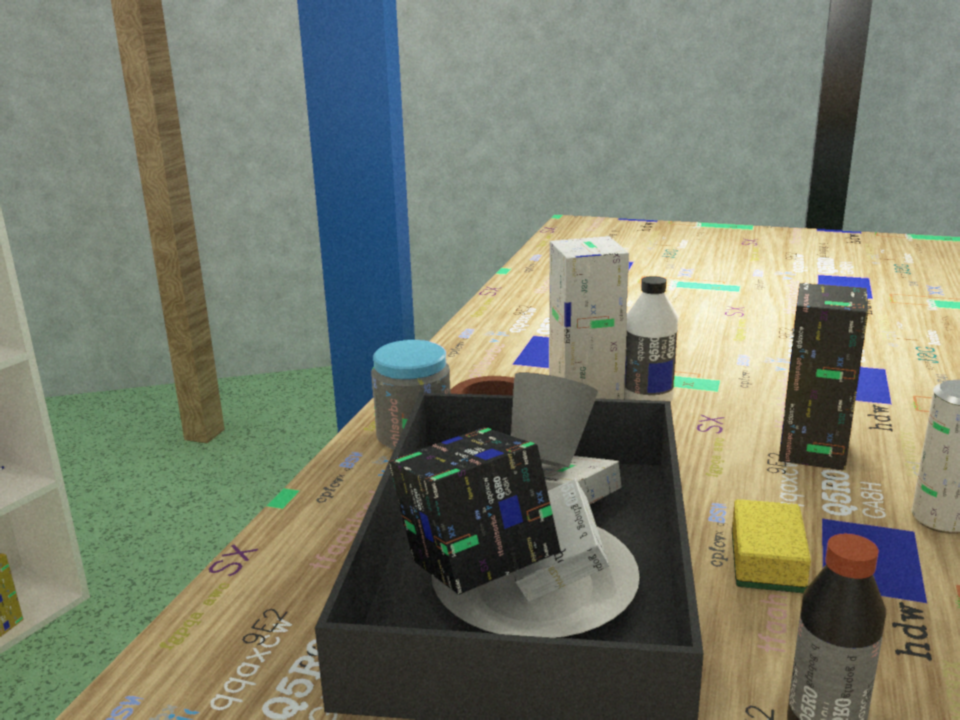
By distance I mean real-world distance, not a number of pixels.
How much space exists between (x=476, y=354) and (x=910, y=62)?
10.074ft

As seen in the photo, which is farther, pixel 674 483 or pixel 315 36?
pixel 315 36

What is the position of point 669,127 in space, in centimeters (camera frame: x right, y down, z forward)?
(70.4, -86.4, 347.0)

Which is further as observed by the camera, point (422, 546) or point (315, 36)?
point (315, 36)

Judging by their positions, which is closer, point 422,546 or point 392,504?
point 422,546

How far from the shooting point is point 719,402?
111.5 cm

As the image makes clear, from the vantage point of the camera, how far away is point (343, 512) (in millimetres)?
910

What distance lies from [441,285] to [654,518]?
8.774 feet

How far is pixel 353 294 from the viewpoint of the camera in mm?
2101

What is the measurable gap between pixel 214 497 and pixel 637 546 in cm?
204.9

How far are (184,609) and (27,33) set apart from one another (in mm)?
2693

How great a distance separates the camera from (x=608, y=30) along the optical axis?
328.3 cm

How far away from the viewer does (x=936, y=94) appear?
366.6 centimetres

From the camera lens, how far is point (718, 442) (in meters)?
1.02

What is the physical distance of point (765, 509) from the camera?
83.4 cm

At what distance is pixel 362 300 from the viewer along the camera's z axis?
2.10 m

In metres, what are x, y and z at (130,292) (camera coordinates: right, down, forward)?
(-1.219, -0.235, 3.254)
